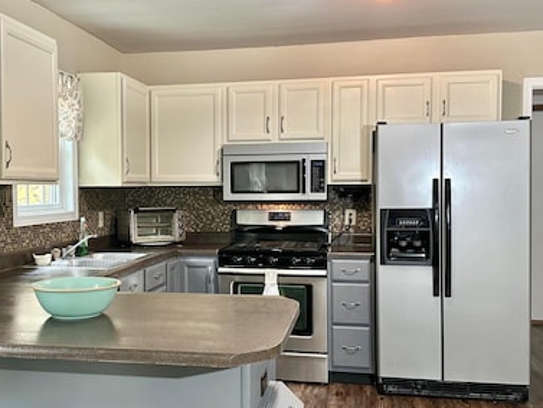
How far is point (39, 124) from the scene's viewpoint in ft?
9.16

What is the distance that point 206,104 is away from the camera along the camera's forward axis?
4546 millimetres

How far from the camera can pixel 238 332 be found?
181 centimetres

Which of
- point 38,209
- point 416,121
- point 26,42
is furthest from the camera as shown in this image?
point 416,121

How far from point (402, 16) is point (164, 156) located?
1947 millimetres

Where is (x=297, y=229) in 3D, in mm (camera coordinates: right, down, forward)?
(195, 203, 4751)

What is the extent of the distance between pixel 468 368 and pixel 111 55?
3.43 metres

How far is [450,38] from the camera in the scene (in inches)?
181

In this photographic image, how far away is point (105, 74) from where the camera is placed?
398cm

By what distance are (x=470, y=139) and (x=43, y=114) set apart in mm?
2544

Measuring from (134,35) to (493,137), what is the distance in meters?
2.52

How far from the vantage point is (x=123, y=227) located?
4745 mm

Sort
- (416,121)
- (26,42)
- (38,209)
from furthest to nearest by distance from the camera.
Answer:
(416,121) → (38,209) → (26,42)

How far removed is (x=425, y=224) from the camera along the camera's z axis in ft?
12.9

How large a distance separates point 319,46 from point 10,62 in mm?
2730

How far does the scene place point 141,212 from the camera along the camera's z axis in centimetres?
458

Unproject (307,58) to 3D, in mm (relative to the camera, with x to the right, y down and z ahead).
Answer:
(272, -1133, 4754)

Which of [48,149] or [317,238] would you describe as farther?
[317,238]

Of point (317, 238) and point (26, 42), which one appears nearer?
point (26, 42)

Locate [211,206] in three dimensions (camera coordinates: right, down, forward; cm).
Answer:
(-50, 2, 489)

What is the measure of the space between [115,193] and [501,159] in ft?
9.30

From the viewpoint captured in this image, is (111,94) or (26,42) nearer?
(26,42)

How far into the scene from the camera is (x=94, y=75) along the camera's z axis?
401 cm
